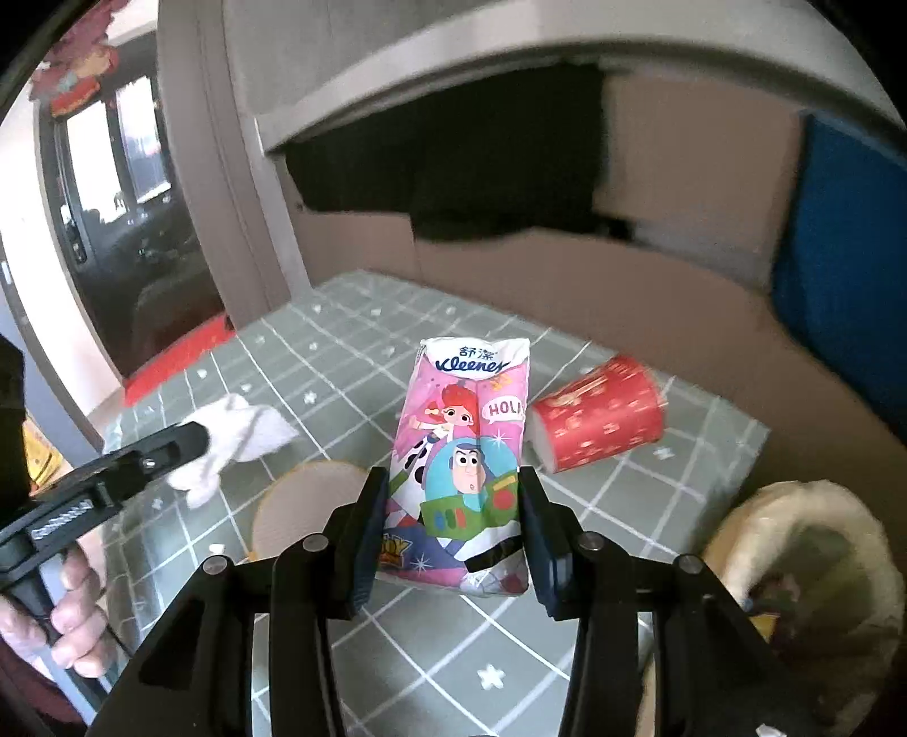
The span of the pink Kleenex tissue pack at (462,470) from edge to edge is 4 centimeters.
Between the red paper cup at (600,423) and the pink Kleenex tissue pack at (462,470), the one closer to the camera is the pink Kleenex tissue pack.
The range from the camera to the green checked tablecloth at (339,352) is 38 centimeters.
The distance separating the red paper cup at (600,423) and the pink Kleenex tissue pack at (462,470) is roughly 13 centimeters.
